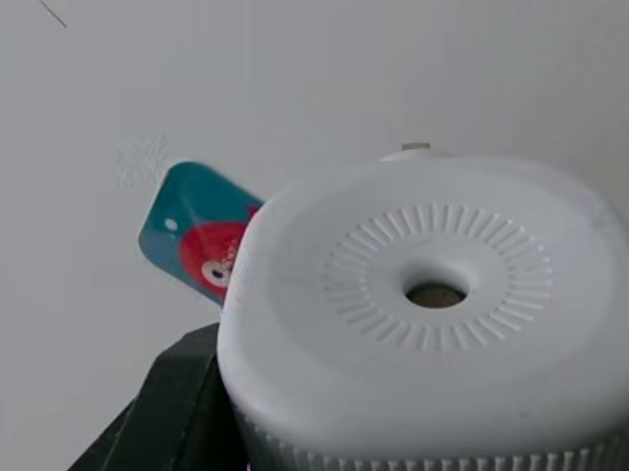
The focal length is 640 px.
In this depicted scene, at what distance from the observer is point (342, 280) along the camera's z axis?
0.270 feet

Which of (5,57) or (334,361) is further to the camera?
(5,57)

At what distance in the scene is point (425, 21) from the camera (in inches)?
9.24

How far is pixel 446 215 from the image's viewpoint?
9.0 cm

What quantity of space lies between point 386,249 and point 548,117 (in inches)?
7.11

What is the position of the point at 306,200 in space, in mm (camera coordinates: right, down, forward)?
(-1, -5, 94)

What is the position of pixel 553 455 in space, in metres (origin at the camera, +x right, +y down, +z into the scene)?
(0.025, 0.023, 0.063)

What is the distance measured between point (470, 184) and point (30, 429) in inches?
18.43

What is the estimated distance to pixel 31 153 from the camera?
0.32 metres

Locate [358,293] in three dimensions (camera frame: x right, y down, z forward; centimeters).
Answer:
(0.6, 0.8, 8.0)

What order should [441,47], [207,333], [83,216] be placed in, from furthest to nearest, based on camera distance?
1. [83,216]
2. [441,47]
3. [207,333]

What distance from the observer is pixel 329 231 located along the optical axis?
0.09 m

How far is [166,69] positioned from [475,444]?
0.796 ft

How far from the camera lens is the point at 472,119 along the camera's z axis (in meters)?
0.25

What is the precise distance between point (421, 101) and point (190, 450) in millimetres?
208

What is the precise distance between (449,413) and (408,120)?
0.678 ft

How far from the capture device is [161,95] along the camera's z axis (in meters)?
0.28

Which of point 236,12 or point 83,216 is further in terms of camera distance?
point 83,216

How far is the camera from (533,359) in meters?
0.07

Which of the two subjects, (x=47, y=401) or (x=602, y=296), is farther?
(x=47, y=401)

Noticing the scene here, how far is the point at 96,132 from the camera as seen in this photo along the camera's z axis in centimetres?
30.2

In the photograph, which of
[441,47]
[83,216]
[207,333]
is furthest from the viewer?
[83,216]
